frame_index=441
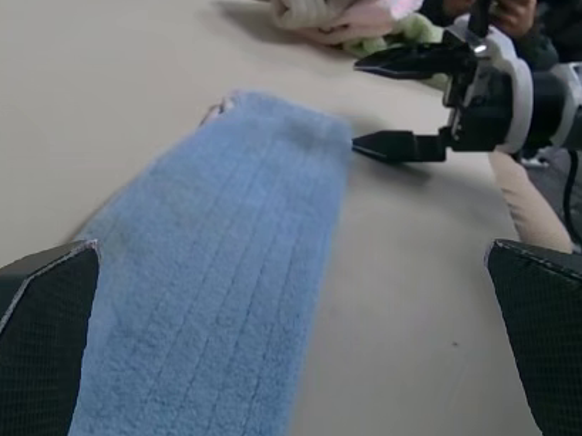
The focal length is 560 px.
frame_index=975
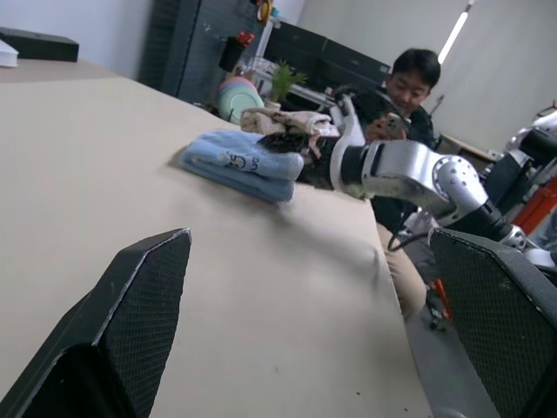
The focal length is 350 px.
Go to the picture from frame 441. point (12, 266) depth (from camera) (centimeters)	7.8
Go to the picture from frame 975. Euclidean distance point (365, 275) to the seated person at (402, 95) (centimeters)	106.4
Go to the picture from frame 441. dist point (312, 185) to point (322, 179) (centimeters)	1.5
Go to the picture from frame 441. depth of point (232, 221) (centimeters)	29.4
